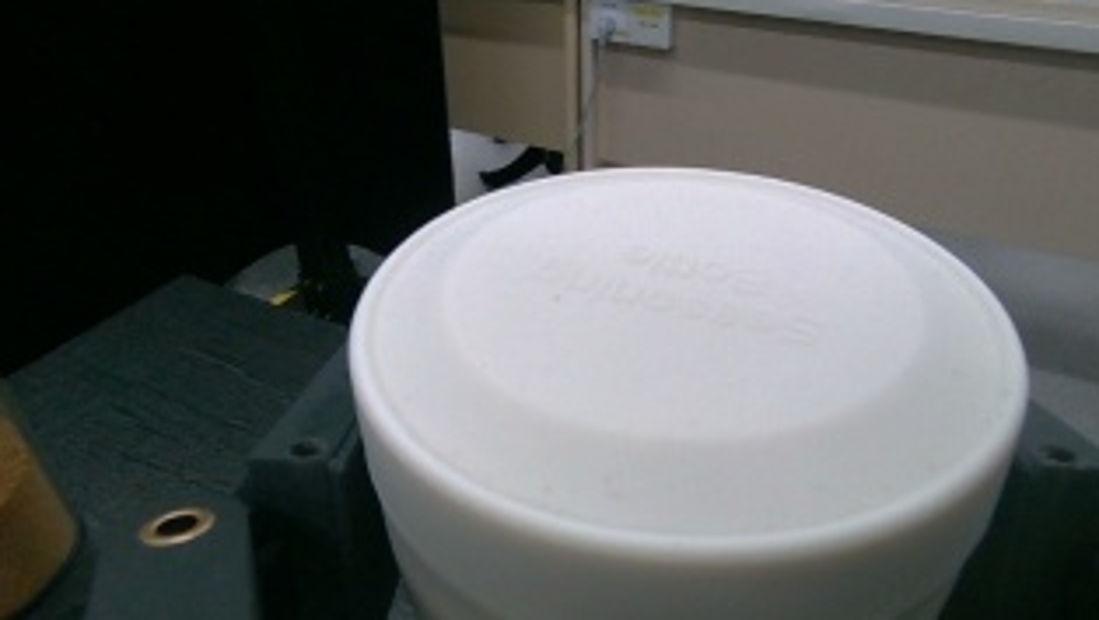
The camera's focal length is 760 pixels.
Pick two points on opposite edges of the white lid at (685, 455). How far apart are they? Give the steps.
Real size ≈ 5.3 cm
Endpoints: (369, 455), (1009, 455)
Size in pixels = 1009 - 369 = 640 px
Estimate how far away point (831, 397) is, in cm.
6.5
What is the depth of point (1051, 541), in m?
0.073
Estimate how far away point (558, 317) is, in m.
0.074
